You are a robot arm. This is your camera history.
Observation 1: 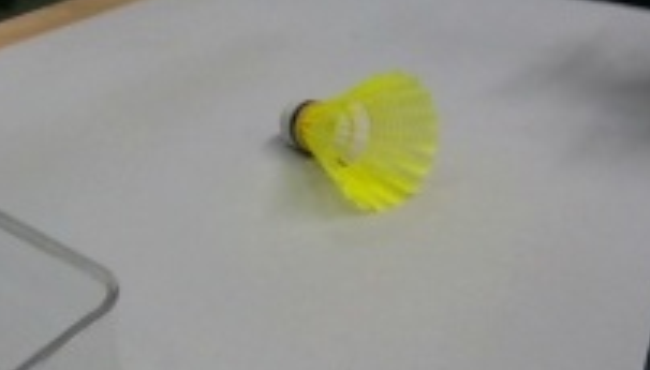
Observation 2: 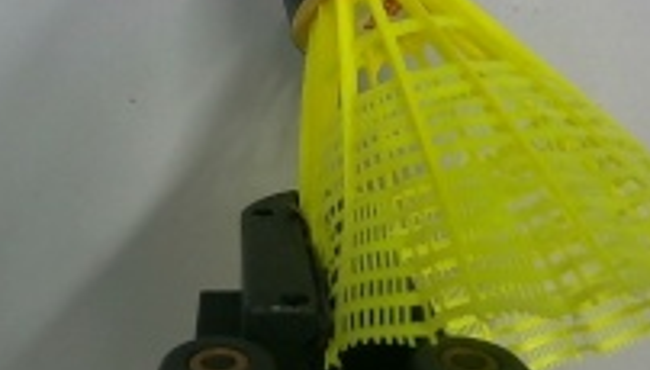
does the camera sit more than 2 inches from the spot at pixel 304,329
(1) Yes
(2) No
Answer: 1
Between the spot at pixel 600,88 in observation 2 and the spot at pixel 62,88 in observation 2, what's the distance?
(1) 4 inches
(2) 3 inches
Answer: 1
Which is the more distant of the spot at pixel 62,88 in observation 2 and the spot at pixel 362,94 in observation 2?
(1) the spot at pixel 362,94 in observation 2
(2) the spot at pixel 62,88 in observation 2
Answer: 2
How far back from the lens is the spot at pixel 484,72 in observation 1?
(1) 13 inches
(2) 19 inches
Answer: 2
